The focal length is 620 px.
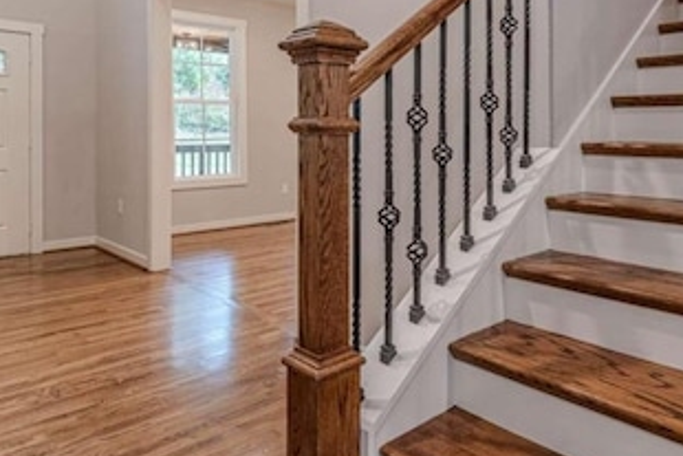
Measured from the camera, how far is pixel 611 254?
6.04 ft

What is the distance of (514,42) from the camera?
207 centimetres

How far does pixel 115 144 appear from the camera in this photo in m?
5.64

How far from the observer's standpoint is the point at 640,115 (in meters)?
2.20

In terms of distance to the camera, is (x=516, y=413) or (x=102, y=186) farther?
(x=102, y=186)

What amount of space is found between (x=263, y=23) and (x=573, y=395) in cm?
654

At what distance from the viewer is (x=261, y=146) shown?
7.30 metres

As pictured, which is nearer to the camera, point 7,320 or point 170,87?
point 7,320

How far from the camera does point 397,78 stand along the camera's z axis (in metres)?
2.47

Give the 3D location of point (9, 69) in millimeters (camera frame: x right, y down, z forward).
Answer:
(-2855, -1408, 5540)

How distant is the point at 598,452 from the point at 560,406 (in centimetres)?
12

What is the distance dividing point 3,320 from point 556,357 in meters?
3.42

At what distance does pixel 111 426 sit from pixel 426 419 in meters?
1.41

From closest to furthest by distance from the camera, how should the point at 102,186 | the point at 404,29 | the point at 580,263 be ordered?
the point at 404,29 → the point at 580,263 → the point at 102,186

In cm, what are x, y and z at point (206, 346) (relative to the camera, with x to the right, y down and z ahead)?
(-67, 58, 335)

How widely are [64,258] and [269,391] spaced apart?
3.50m

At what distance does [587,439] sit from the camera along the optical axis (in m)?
1.39

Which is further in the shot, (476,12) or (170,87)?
(170,87)

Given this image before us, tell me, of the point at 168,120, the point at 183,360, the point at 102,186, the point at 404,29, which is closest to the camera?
the point at 404,29

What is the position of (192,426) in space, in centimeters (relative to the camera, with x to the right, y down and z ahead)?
(-54, 72, 250)

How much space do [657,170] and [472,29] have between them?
828 mm

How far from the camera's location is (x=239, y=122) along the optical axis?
7155 millimetres

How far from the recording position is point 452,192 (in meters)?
2.29
